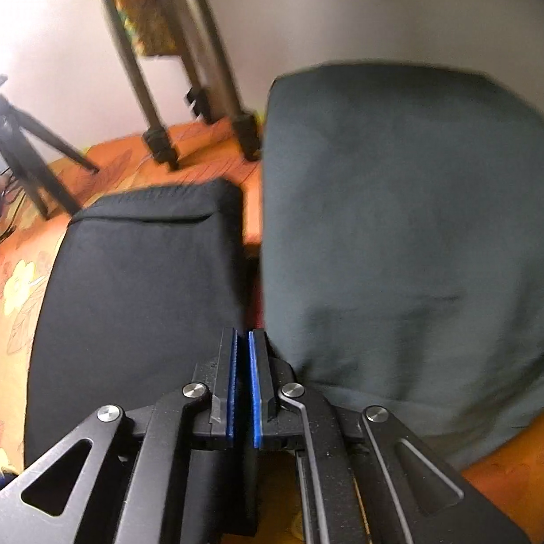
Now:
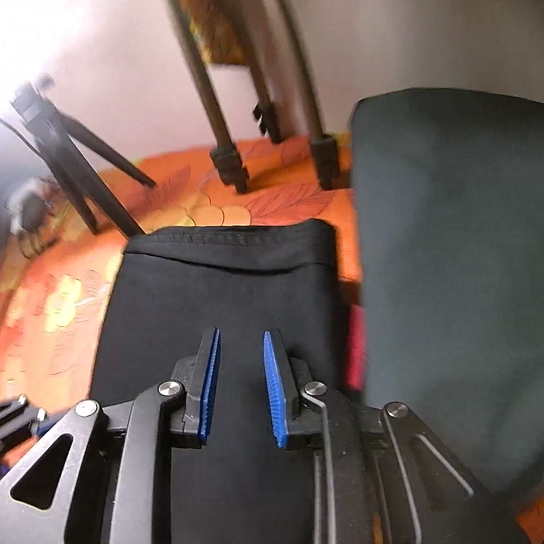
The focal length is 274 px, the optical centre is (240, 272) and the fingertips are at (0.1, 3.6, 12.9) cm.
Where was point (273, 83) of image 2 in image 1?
[204, 70]
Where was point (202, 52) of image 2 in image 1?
[134, 45]
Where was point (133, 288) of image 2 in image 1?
[75, 256]
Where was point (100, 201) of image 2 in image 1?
[50, 188]
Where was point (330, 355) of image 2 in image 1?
[235, 296]
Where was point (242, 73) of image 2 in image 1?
[174, 62]
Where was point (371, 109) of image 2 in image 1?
[282, 85]
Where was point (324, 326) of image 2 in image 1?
[226, 269]
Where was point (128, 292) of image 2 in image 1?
[71, 261]
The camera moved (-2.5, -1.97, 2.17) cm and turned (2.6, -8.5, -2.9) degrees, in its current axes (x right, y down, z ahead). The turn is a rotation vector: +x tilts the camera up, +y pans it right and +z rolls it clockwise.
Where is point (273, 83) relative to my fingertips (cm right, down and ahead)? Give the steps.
In image 1: (204, 70)
Lens distortion: too large to triangulate
Depth ≈ 22.0 cm
Right of the camera ≈ 3.2 cm
Down from the camera ≈ -18.4 cm
Offset = (right, down, depth) − fingertips = (3.2, -18.4, 22.0) − (0.1, 3.6, 12.9) = (3.1, -22.0, 9.1) cm
Between the fingers? no
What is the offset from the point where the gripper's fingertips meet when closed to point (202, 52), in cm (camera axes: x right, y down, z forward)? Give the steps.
In image 1: (134, 45)
Lens distortion: too large to triangulate
Depth ≈ 14.7 cm
Right of the camera ≈ -2.8 cm
Down from the camera ≈ -15.7 cm
Offset = (right, down, depth) − fingertips = (-2.8, -15.7, 14.7) − (0.1, 3.6, 12.9) = (-2.9, -19.3, 1.8) cm
Between the fingers? no
